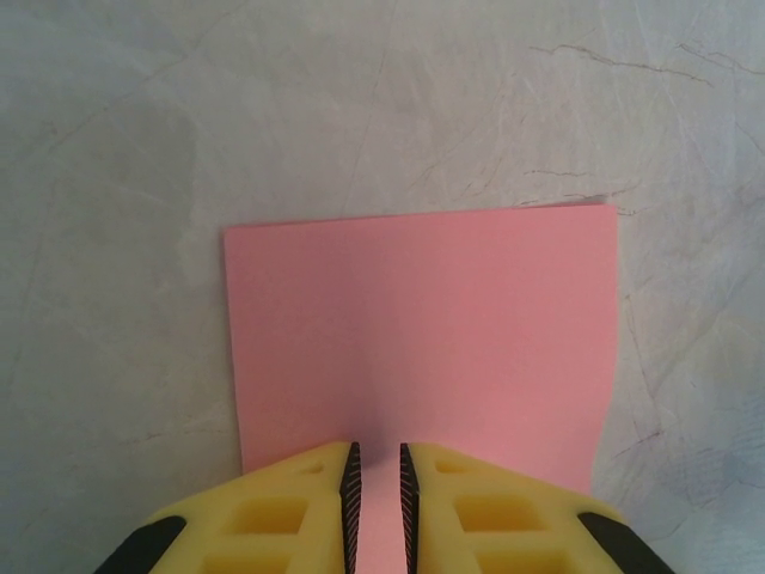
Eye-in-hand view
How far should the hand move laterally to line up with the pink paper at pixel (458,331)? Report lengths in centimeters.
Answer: 1.7 cm to the right
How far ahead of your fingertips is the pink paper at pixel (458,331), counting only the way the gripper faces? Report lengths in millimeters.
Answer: About 19 mm
